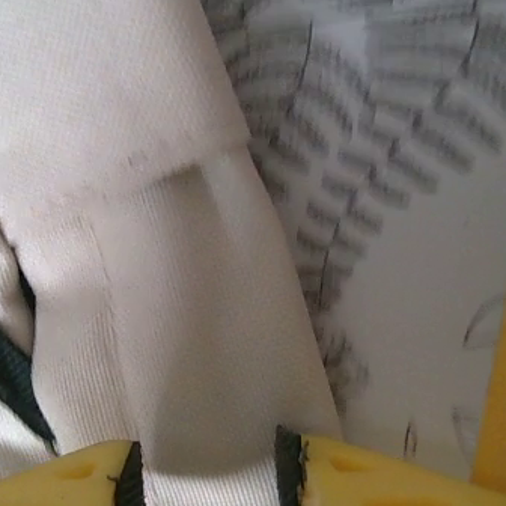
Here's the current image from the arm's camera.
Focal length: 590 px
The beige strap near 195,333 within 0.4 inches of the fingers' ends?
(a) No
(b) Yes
(a) No
